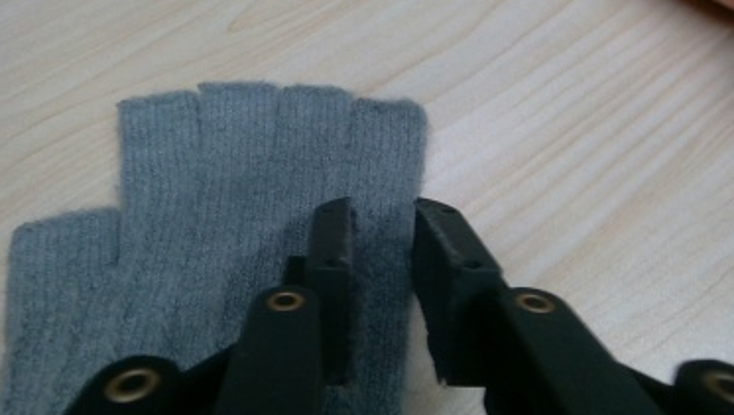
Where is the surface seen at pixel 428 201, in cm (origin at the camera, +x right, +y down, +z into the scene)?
(1.4, -0.1, 10.0)

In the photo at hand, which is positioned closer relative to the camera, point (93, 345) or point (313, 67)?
point (93, 345)

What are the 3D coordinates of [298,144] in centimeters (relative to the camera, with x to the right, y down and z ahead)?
(-1.9, -1.7, 11.6)

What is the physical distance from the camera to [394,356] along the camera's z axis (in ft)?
0.301

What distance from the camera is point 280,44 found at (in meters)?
0.150

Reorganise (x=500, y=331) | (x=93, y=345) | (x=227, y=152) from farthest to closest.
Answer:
(x=227, y=152), (x=93, y=345), (x=500, y=331)

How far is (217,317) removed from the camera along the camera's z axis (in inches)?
3.62

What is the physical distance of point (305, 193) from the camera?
4.22 inches

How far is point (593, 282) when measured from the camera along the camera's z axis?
0.389ft

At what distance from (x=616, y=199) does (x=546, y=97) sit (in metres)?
0.040

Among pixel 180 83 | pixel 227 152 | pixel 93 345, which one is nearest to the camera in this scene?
pixel 93 345

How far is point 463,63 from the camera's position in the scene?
148 mm

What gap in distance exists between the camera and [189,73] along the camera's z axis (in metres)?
0.143

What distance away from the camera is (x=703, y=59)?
152 millimetres

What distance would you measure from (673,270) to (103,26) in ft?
0.662

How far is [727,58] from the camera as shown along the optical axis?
0.500 feet

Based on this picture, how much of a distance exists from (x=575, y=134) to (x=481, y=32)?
0.050 metres

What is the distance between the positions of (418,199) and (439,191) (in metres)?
0.025

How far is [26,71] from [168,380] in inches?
5.66

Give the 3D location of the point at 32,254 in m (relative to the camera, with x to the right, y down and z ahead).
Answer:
(-0.093, 0.013, 0.114)

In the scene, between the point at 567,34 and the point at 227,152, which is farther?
the point at 567,34

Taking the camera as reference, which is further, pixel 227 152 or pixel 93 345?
pixel 227 152

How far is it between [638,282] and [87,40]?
194 millimetres
